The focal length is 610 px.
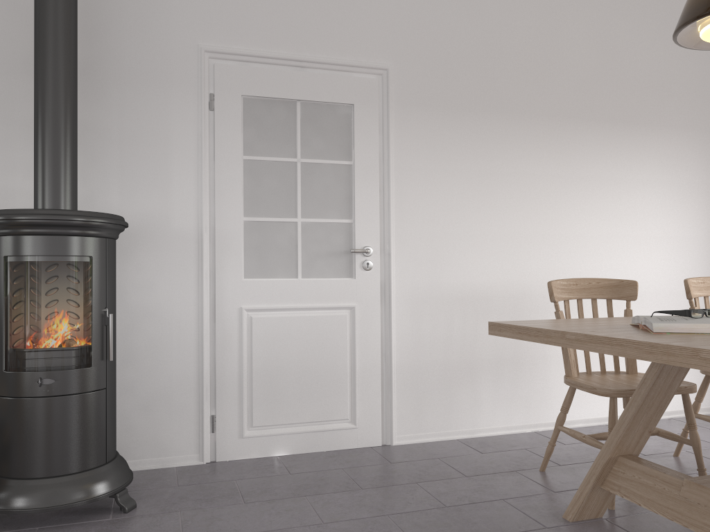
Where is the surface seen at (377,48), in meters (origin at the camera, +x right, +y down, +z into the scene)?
(0.12, -1.19, 3.37)

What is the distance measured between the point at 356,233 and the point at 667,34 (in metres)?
2.50

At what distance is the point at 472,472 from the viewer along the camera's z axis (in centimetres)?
286

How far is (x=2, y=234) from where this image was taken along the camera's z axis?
231 centimetres

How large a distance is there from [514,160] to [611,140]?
2.36 ft

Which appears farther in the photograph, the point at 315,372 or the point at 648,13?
the point at 648,13

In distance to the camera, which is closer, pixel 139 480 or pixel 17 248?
pixel 17 248

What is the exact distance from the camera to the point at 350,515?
2.36 m

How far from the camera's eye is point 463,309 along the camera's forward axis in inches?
138

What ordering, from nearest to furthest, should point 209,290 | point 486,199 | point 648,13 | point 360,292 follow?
point 209,290 < point 360,292 < point 486,199 < point 648,13

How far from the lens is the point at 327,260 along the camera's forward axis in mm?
3282

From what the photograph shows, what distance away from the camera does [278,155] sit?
10.5 feet

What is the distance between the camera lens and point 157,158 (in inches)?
118

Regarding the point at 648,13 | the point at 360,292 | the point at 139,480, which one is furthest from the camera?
the point at 648,13

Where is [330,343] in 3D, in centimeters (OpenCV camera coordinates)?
(-13, 41, 325)

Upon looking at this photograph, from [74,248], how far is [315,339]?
1.32 meters

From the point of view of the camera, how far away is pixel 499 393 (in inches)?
140

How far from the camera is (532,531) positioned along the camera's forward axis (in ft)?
7.20

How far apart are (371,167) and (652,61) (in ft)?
6.77

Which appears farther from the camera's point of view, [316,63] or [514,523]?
[316,63]

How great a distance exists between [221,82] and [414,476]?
2.14 metres

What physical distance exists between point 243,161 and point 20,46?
3.70 ft

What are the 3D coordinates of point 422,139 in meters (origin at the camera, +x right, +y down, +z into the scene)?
(0.38, -0.71, 3.44)
